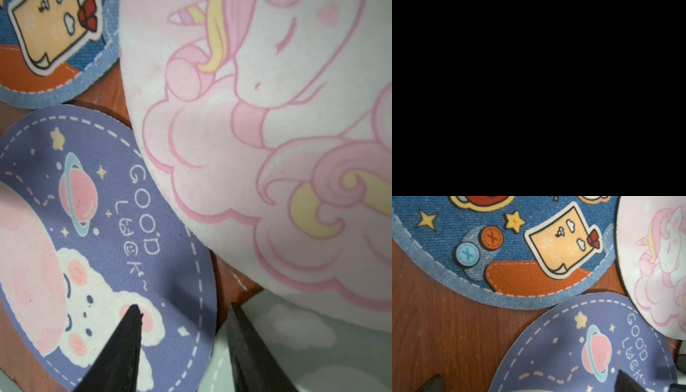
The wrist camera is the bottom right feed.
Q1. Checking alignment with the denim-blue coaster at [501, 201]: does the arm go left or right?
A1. Left.

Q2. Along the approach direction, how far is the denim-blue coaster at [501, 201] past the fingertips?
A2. I'd say 5.2 cm.

